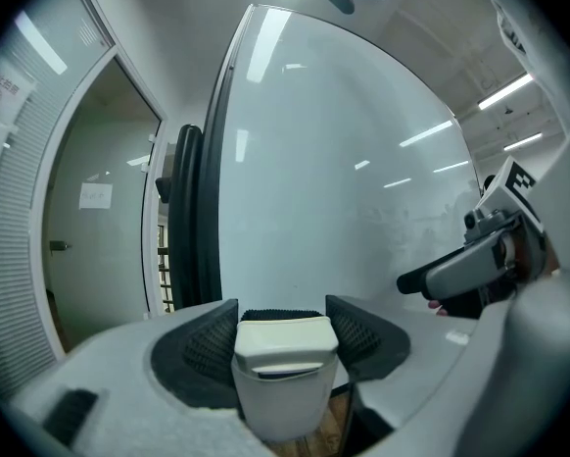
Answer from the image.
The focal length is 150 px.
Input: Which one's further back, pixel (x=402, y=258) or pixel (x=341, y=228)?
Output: Pixel (x=402, y=258).
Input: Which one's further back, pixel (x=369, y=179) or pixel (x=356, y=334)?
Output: Pixel (x=369, y=179).
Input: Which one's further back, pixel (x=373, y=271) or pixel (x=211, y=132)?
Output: Pixel (x=373, y=271).
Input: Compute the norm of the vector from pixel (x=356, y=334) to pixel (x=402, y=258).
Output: Approximately 0.179m.
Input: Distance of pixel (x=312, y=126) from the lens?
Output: Approximately 0.156m.
